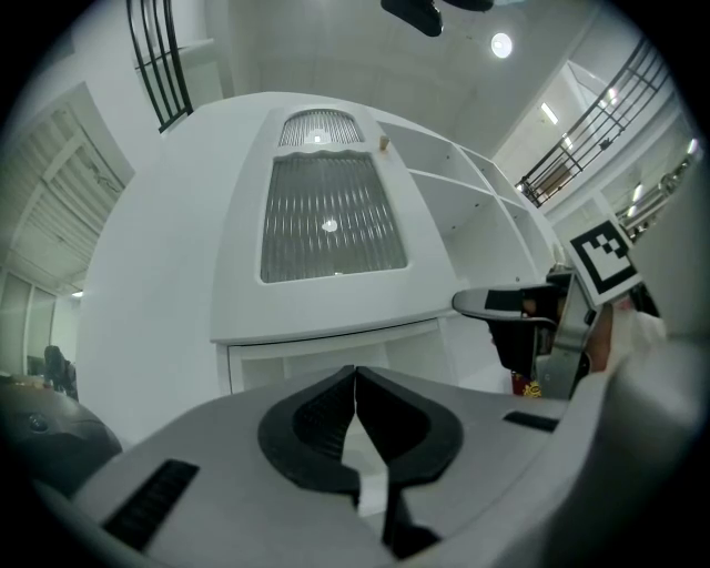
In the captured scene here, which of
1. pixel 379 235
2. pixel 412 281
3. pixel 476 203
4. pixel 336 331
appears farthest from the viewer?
pixel 476 203

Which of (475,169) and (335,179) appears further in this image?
(475,169)

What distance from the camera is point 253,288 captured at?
0.559 feet

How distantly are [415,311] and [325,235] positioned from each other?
14.9cm

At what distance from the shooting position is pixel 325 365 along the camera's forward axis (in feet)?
1.261

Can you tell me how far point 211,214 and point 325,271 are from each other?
611mm

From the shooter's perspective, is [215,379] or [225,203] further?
[225,203]

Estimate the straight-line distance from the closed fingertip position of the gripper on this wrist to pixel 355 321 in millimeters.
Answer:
69

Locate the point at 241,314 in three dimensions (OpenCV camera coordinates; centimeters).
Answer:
(-12.1, 3.4, 15.8)

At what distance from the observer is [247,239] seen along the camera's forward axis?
0.190 m

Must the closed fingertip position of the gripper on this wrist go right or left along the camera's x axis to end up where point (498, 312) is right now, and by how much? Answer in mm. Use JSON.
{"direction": "right", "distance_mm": 126}

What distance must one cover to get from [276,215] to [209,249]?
16.61 inches

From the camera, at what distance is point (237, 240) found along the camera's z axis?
0.187m

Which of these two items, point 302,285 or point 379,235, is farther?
point 379,235

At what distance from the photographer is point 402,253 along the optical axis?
21.9 cm

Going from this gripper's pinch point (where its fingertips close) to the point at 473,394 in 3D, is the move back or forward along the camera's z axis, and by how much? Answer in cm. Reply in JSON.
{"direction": "back", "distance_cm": 5.0}

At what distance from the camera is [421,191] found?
398mm

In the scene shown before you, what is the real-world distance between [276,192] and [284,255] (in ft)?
0.387

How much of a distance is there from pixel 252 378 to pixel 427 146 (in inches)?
34.56

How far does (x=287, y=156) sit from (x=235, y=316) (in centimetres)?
29.3

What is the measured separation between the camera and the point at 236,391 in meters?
0.145

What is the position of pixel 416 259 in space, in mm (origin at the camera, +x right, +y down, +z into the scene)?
(81, -31, 210)

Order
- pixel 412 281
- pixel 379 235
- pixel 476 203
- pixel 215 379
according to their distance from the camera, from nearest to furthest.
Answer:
1. pixel 412 281
2. pixel 379 235
3. pixel 215 379
4. pixel 476 203

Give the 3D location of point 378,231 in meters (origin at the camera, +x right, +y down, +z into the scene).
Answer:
(0.035, -0.072, 0.229)

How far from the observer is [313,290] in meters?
0.182

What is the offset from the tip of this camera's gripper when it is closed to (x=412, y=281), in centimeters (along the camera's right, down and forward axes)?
(6.3, -5.5, 8.9)

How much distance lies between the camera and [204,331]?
359 mm
